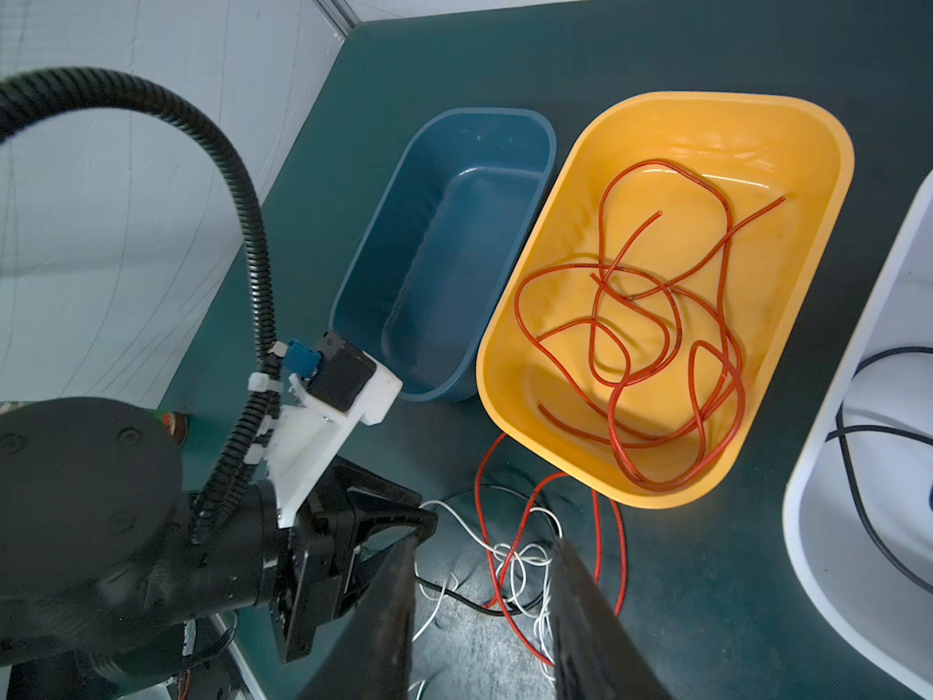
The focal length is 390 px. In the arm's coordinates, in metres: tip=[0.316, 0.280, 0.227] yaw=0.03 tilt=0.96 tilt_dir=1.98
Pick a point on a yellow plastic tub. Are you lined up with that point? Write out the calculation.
Yellow plastic tub: at (770, 147)
Going straight down, the gripper lands at: (620, 529)
Gap right in the image: about 0.131 m
Gap up in the image: about 0.214 m
Image right, in the arm's axes = (cos(yaw), sin(yaw)) = (cos(0.03), sin(0.03)) = (1.000, 0.030)
Image up, in the arm's axes = (-sin(yaw), cos(yaw)) = (-0.030, 1.000)
Move = gap right * image right + gap up * image up = 0.131 * (1.000, 0.030) + 0.214 * (-0.030, 1.000) = (0.125, 0.218) m
Target = tip + move = (0.316, 0.280) + (0.125, 0.218) = (0.441, 0.498) m
Length of the move = sqrt(0.125^2 + 0.218^2) = 0.251 m
Lined up (within 0.02 m)? 0.251 >= 0.02, so no
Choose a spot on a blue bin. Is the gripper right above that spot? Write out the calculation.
Blue bin: at (444, 239)
Going straight down, the gripper lands at: (620, 529)
Gap right in the image: about -0.138 m
Gap up in the image: about 0.257 m
Image right, in the arm's axes = (cos(yaw), sin(yaw)) = (cos(0.03), sin(0.03)) = (1.000, 0.030)
Image up, in the arm's axes = (-sin(yaw), cos(yaw)) = (-0.030, 1.000)
Move = gap right * image right + gap up * image up = -0.138 * (1.000, 0.030) + 0.257 * (-0.030, 1.000) = (-0.146, 0.253) m
Target = tip + move = (0.316, 0.280) + (-0.146, 0.253) = (0.170, 0.533) m
Length of the move = sqrt((-0.146)^2 + 0.253^2) = 0.292 m
Lined up (within 0.02 m)? 0.292 >= 0.02, so no
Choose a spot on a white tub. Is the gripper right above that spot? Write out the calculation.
White tub: at (929, 304)
Going straight down, the gripper lands at: (620, 529)
Gap right in the image: about 0.187 m
Gap up in the image: about 0.109 m
Image right, in the arm's axes = (cos(yaw), sin(yaw)) = (cos(0.03), sin(0.03)) = (1.000, 0.030)
Image up, in the arm's axes = (-sin(yaw), cos(yaw)) = (-0.030, 1.000)
Move = gap right * image right + gap up * image up = 0.187 * (1.000, 0.030) + 0.109 * (-0.030, 1.000) = (0.184, 0.115) m
Target = tip + move = (0.316, 0.280) + (0.184, 0.115) = (0.500, 0.395) m
Length of the move = sqrt(0.184^2 + 0.115^2) = 0.217 m
Lined up (within 0.02 m)? 0.217 >= 0.02, so no
